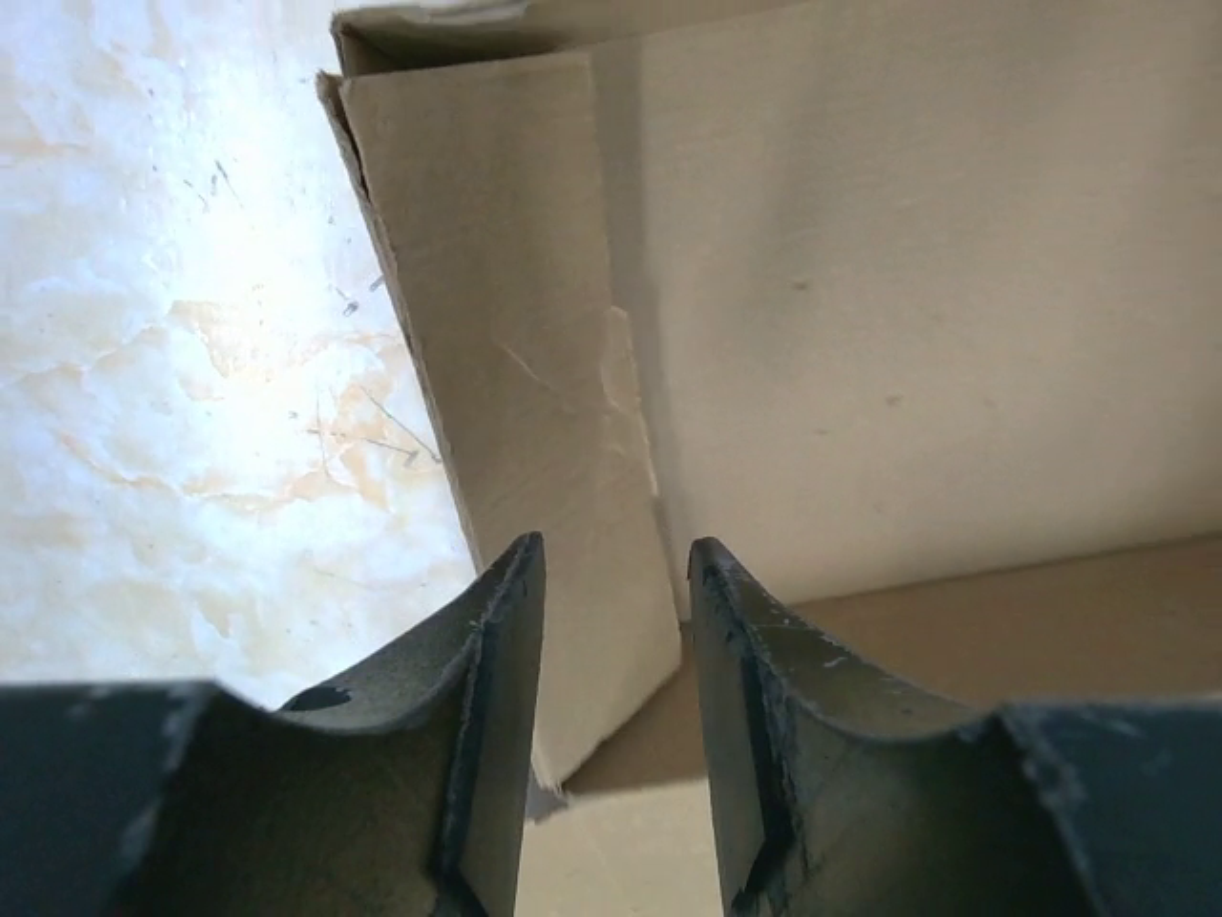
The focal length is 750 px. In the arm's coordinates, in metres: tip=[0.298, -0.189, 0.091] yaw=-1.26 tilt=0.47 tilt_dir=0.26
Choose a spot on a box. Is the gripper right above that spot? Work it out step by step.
Box: pixel (833, 287)
Where the gripper would land: (622, 453)
Gap right in the picture ≈ 0.060 m
Gap up in the picture ≈ 0.039 m
Picture right, in the arm's axes = (cos(yaw), sin(yaw)) = (cos(-1.26), sin(-1.26)) = (0.306, -0.952)
Picture up, in the arm's axes = (-sin(yaw), cos(yaw)) = (0.952, 0.306)
Move = gap right × picture right + gap up × picture up = 0.060 × (0.306, -0.952) + 0.039 × (0.952, 0.306) = (0.055, -0.045) m
New position = tip + move = (0.298, -0.189) + (0.055, -0.045) = (0.353, -0.234) m
Length of the move = √(0.055² + (-0.045)²) = 0.071 m
Lined up (within 0.02 m)? 0.071 ≥ 0.02, so no
